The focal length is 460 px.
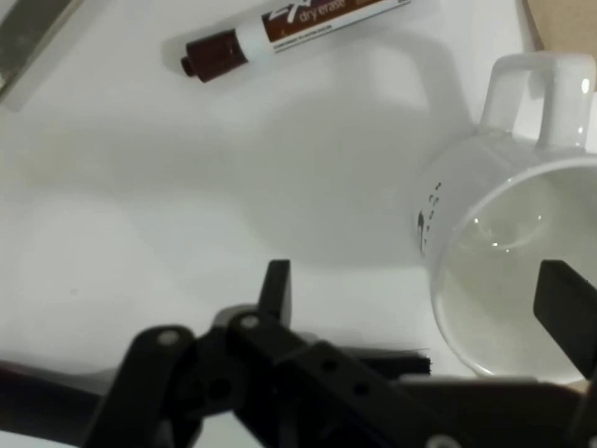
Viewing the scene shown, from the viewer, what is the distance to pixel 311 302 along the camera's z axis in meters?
0.27

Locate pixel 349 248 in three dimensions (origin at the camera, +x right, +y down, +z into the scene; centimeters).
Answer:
(2.9, 1.4, 25.9)

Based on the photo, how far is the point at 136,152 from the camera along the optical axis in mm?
237

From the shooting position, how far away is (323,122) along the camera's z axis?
231mm

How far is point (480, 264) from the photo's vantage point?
0.820ft

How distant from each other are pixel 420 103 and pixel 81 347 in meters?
0.24

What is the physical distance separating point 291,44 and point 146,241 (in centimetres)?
13.2

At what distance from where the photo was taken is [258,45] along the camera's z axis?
200 millimetres

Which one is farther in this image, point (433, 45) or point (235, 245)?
point (235, 245)

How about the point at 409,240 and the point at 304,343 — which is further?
the point at 409,240

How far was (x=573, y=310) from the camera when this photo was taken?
130mm

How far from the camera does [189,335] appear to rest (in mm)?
111

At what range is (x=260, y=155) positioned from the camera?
23.8cm

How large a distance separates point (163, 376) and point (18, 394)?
0.22 meters

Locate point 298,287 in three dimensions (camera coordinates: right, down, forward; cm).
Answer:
(0.0, 3.8, 27.0)

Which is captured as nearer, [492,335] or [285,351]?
[285,351]

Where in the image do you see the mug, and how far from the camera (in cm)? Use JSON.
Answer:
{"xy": [546, 224], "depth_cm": 24.3}

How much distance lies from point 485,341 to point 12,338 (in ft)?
0.87
